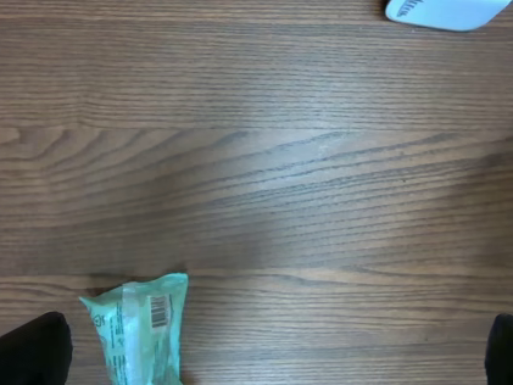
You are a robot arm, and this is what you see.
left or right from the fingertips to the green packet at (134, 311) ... Left.
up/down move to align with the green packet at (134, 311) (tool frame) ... 144 millimetres down.
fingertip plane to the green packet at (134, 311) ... 166 millimetres.
